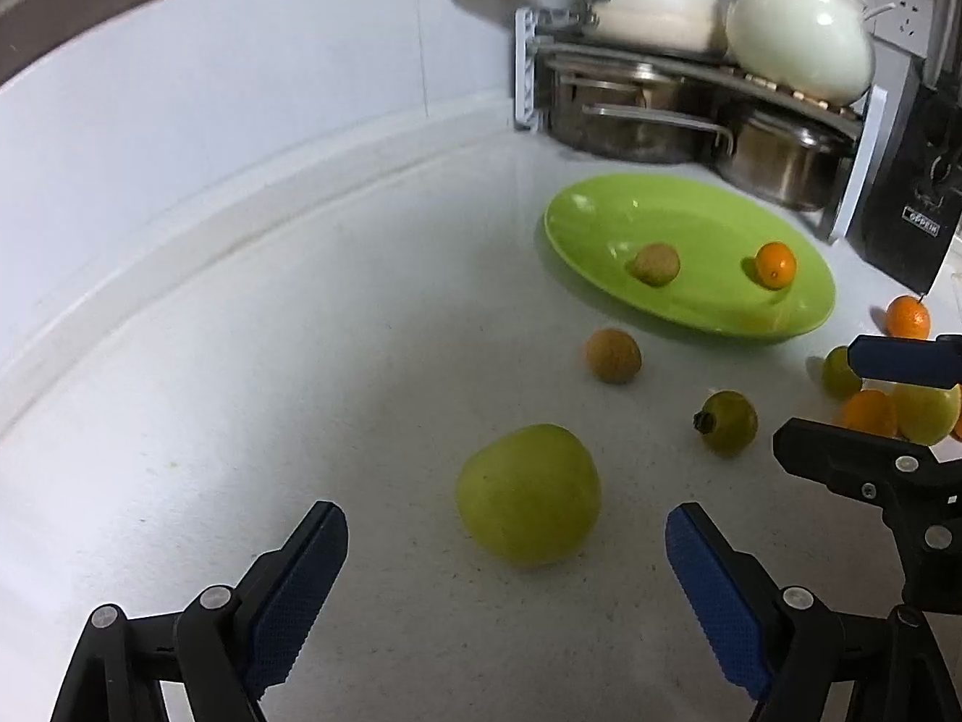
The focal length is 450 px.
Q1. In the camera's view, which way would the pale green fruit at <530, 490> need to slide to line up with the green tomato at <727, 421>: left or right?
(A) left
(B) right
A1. B

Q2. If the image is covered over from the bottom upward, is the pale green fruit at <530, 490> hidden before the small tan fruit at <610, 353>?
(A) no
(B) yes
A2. B

